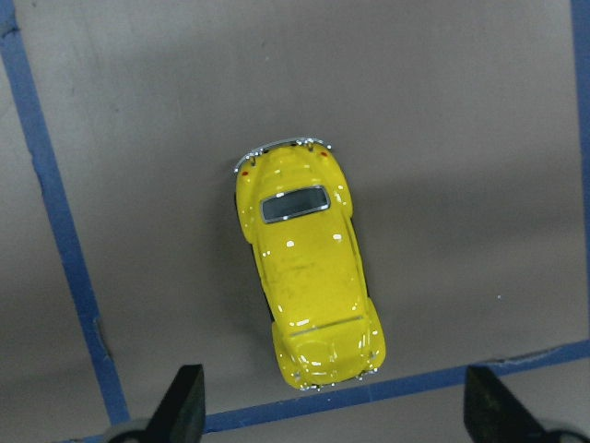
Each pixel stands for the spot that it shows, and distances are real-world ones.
### How much distance lies between point (156, 105) and point (32, 119), point to point?
~5.0cm

### is point (32, 119) nearer to camera compared to point (255, 376)
Yep

### Quick check: how far is point (310, 252) from point (427, 158)?
~6.6cm

### If I'm looking through this camera, how far away is point (310, 252)?
~16.1cm

### What's the z-distance of point (427, 158) from the camera?
~18.0cm

### How much is the distance from point (15, 208) to point (255, 376)?
~12.7cm

